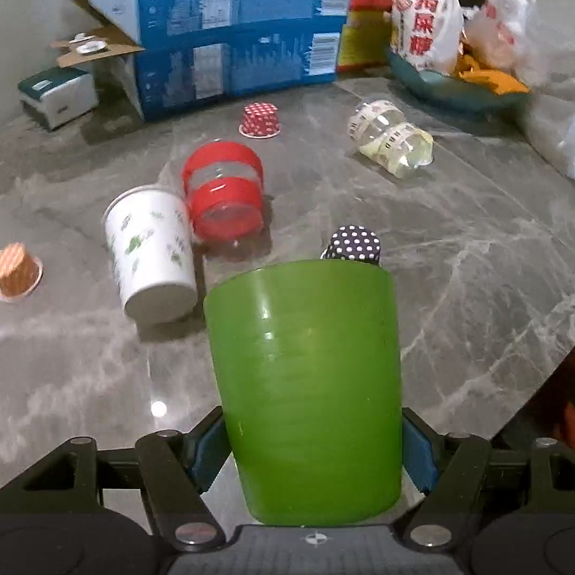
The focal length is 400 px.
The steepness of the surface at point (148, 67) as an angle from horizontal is 86°.
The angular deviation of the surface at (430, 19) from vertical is 27°.
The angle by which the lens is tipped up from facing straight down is 39°.
